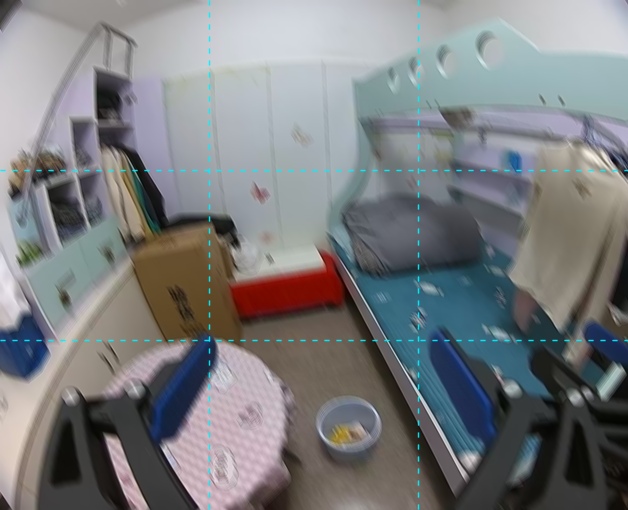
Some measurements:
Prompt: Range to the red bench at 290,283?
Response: roughly 1.80 metres

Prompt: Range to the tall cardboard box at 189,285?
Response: roughly 1.29 metres

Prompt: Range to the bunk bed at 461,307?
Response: roughly 1.18 metres

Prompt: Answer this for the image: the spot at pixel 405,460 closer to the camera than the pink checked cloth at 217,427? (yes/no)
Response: no

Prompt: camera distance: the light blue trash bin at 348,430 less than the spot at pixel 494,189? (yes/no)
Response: yes

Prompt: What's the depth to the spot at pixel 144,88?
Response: roughly 1.29 metres

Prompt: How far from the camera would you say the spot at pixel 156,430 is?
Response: roughly 0.06 metres

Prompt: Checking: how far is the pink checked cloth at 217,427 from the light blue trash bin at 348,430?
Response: roughly 0.76 metres

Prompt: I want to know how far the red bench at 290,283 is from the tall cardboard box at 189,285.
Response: roughly 0.71 metres

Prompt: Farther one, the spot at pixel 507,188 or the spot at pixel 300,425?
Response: the spot at pixel 507,188

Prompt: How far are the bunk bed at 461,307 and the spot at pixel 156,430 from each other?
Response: roughly 1.40 metres

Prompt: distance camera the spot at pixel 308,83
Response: roughly 1.59 metres

